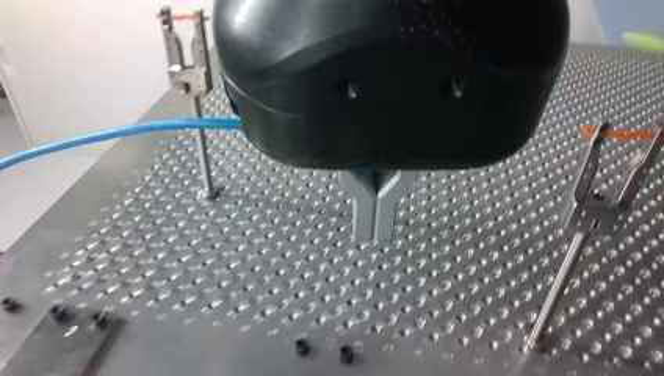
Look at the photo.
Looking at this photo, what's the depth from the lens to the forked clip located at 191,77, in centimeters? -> The forked clip located at 191,77 is at a depth of 37.7 centimeters.
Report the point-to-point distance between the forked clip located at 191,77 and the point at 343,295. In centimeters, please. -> Straight-line distance, the forked clip located at 191,77 to the point at 343,295: 20.8 centimeters.
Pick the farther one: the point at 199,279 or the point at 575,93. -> Of the point at 199,279 and the point at 575,93, the one sitting further away is the point at 575,93.
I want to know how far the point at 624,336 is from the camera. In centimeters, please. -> The distance from the camera to the point at 624,336 is 33.7 centimeters.
